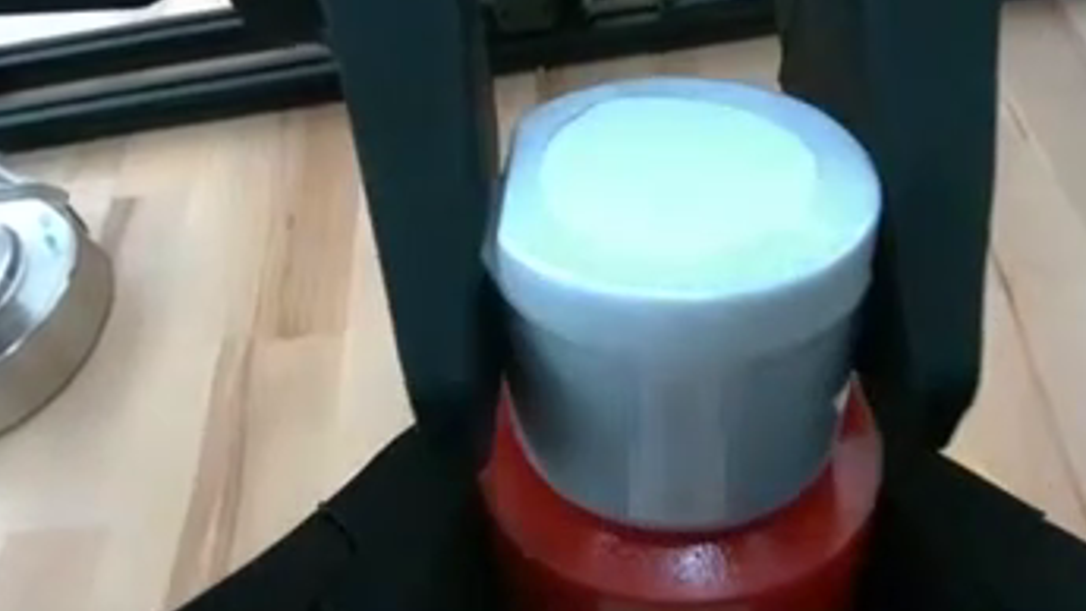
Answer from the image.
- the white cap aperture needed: 2.4cm
